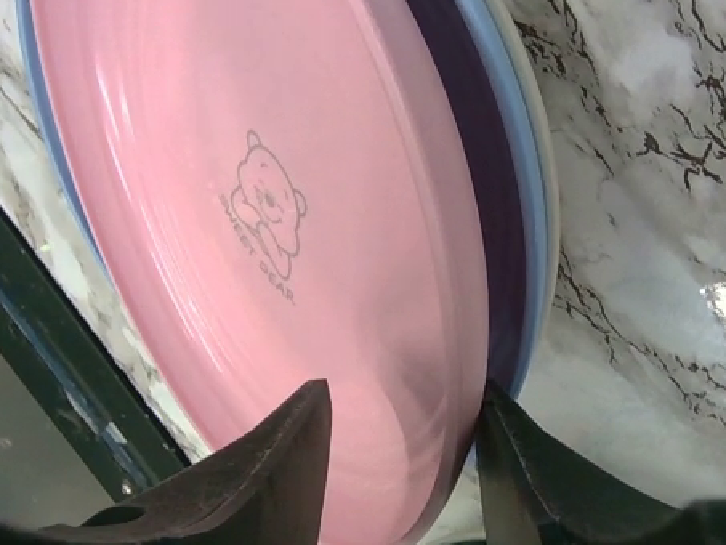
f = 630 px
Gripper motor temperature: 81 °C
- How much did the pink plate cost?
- The photo can't tell me that.
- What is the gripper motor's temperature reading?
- 81 °C
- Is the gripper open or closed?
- The gripper is partly open, with its two fingers apart on either side of the pink plate's rim.
- Along the camera's optical axis, how much farther is the spot at (656, 103) than the spot at (138, 508)? Tell me briefly.
- 6.1 centimeters behind.
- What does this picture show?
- A gripper's two dark fingers are at the edge of a pink plate with a bear drawing, which sits on top of other plates on a marble-patterned surface.
- Tell me which of the blue plate near (532, 164) and the spot at (32, 233) sits nearer to the lens. Tell me briefly.
- It looks like the blue plate near (532, 164) is nearer.
- What's the z-distance of the spot at (571, 350) from the camera? Tell me briefly.
- Looks like 18.1 centimeters.
